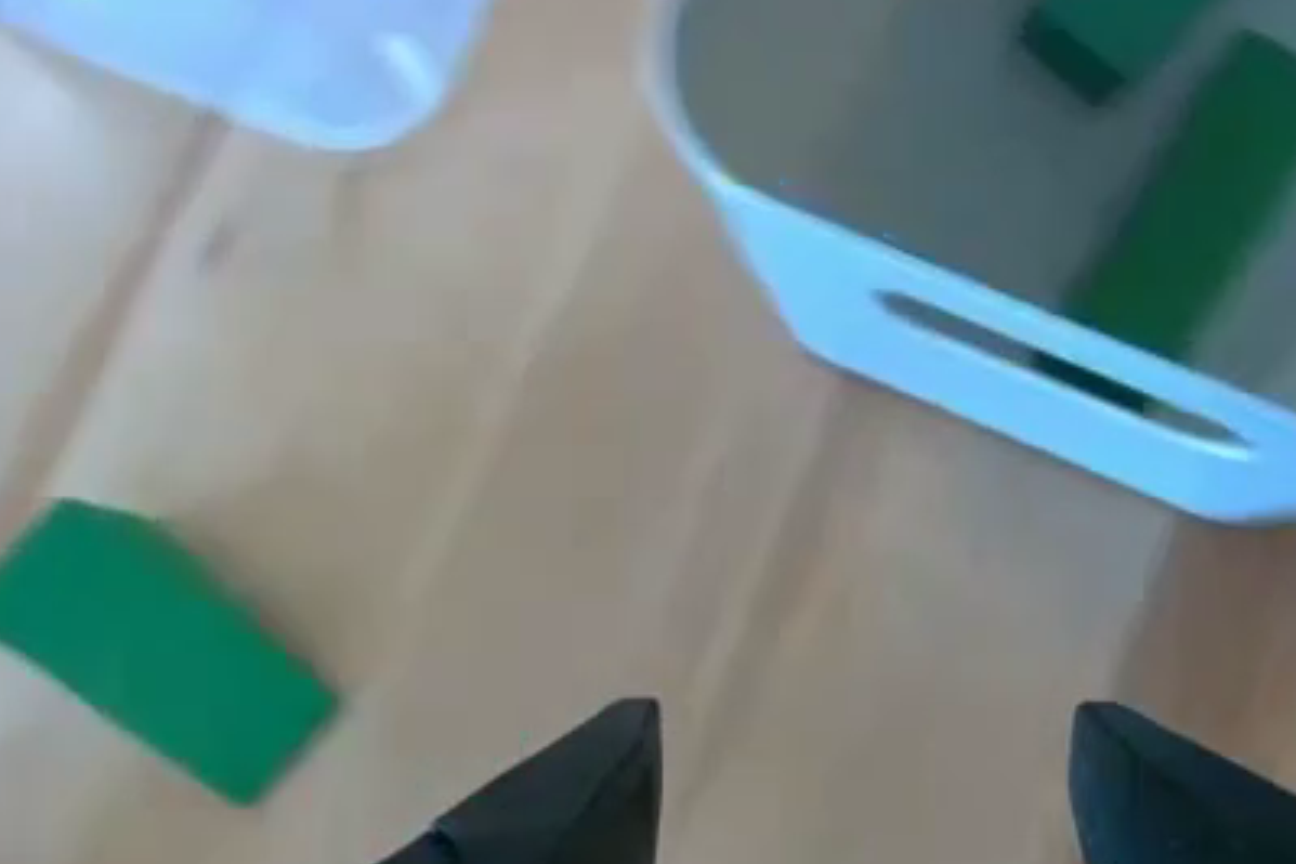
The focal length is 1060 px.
### Give your best guess for how wide the green block at (x=99, y=596) is.
Roughly 33 mm.

### Tell me the distance from the camera to the green block at (x=99, y=596).
Roughly 202 mm.

